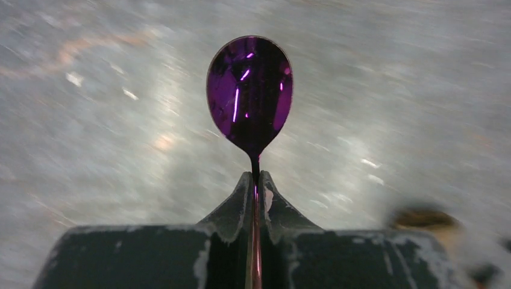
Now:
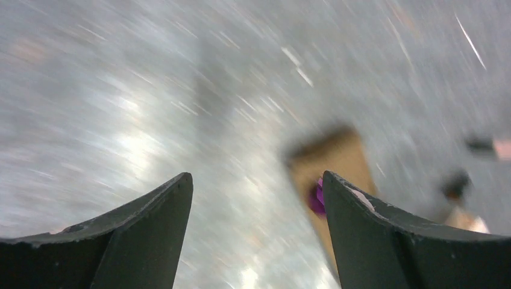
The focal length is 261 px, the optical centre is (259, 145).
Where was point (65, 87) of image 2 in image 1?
[196, 178]
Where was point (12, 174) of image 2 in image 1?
hidden
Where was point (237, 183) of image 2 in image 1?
hidden
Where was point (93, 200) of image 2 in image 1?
hidden
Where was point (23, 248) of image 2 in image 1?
on the gripper
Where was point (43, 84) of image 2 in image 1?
[181, 174]
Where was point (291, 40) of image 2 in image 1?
[383, 162]
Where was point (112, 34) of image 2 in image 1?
hidden
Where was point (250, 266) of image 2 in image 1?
out of view
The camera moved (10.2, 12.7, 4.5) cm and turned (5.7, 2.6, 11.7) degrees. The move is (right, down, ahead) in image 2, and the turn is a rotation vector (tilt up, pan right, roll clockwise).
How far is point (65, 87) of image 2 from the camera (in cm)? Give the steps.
In image 1: (196, 178)
Lens distortion: small
Without the rotation = (196, 178) rotated by (-5.7, -2.6, -11.7) degrees = (193, 219)
Disparity in y = 219 - 87 = 132 px
Pixels from centre = 219 - 145 = 74 px
Depth = (focal length * move down - pixels from centre * move ahead) / disparity = (261 * 12.7 - 74 * 4.5) / 132 = (3314.7 - 333) / 132 = 2981.7 / 132 = 22.6 cm
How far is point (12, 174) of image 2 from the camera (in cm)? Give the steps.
In image 1: hidden, so can't triangulate
Estimated depth ~ 23.3 cm
